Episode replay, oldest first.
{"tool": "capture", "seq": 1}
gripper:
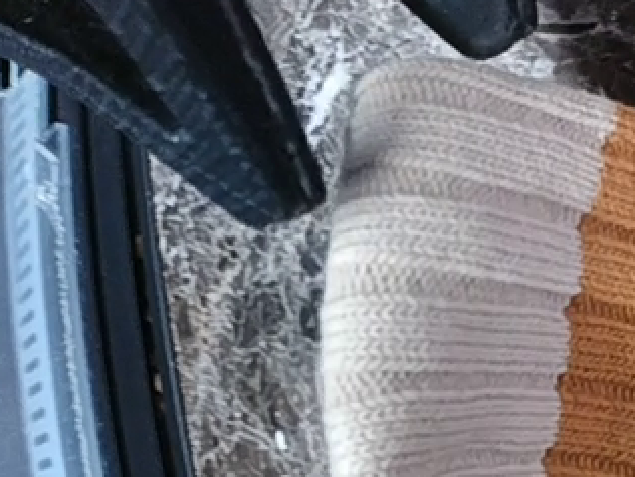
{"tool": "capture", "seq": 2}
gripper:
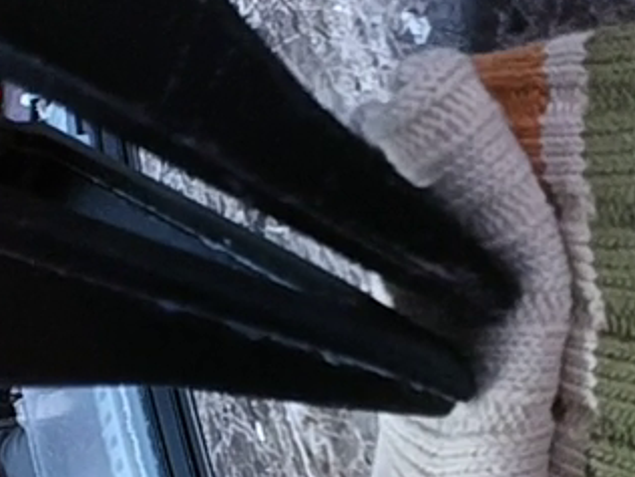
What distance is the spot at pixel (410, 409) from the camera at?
6.8cm
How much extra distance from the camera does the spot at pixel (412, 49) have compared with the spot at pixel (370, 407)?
4.1cm
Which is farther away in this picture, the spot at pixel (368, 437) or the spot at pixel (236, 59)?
the spot at pixel (368, 437)
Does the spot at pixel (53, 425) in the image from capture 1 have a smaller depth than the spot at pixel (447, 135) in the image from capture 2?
no
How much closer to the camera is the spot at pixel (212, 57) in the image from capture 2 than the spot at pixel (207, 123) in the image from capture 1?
2.2cm
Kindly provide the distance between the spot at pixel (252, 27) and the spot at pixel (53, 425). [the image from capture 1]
24.4cm
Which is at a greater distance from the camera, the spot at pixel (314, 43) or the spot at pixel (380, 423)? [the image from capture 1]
the spot at pixel (314, 43)
